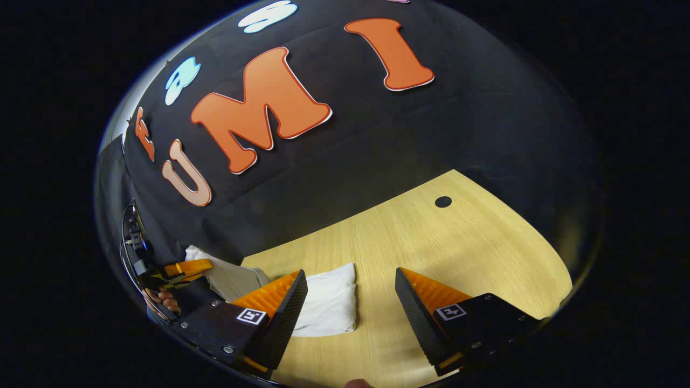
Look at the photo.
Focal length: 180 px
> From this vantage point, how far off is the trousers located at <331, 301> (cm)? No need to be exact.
35
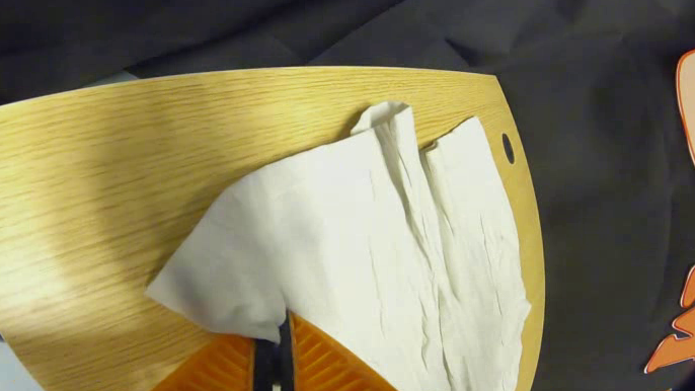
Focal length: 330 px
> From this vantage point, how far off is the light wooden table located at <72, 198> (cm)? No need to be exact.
9
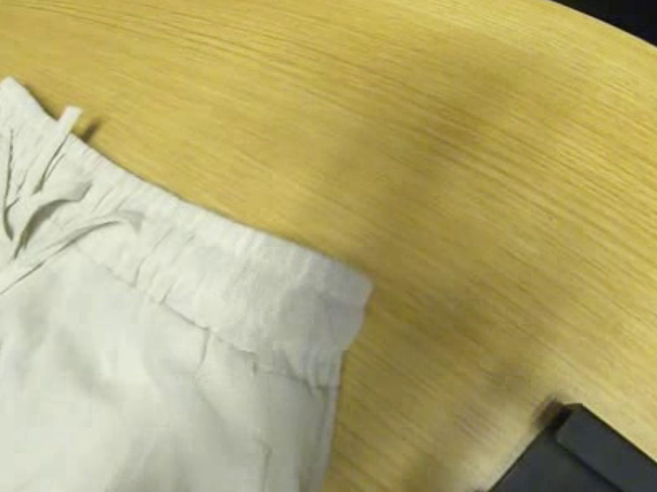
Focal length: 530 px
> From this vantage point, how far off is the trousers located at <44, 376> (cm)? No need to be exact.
17
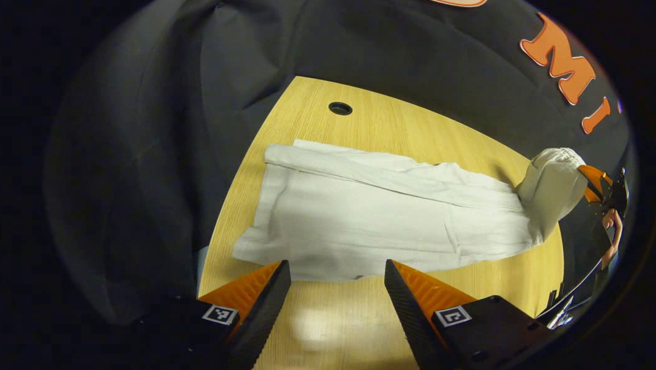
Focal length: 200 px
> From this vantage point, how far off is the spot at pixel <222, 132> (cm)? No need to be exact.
46
